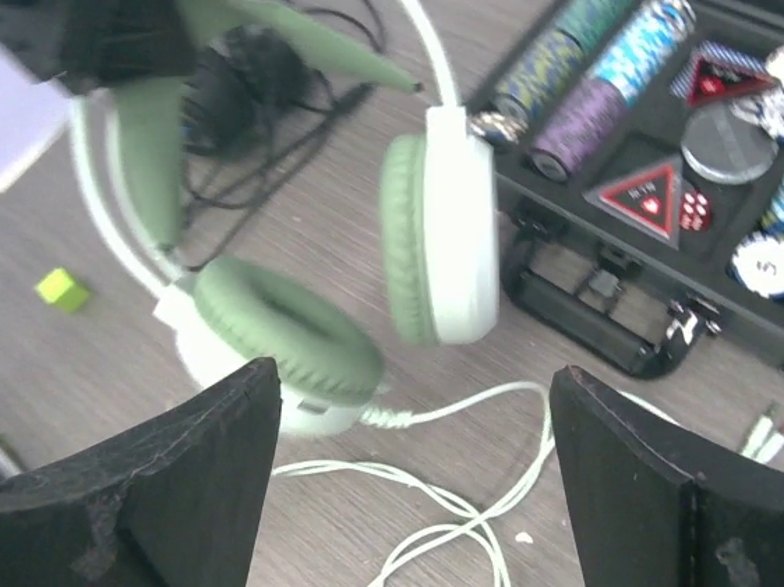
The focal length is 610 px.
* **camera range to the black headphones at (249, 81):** 50.0 cm
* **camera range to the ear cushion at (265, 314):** 26.6 cm
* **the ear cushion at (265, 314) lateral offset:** Left 6.7 cm
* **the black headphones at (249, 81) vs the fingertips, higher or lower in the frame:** Higher
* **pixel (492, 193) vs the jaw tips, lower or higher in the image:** Higher
